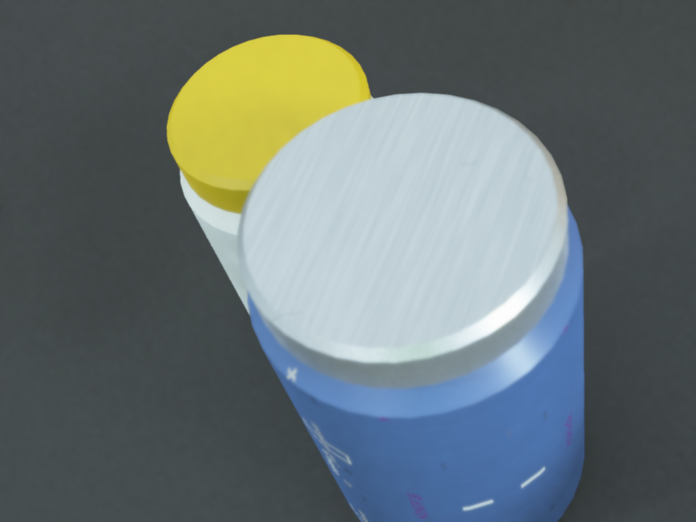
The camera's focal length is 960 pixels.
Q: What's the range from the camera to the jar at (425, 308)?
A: about 7.3 inches
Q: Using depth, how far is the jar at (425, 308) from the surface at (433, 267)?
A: about 0.4 inches
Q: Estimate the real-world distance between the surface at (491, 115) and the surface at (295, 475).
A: about 5.8 inches
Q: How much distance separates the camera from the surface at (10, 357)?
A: about 14.1 inches
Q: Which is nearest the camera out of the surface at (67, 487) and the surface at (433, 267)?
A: the surface at (433, 267)
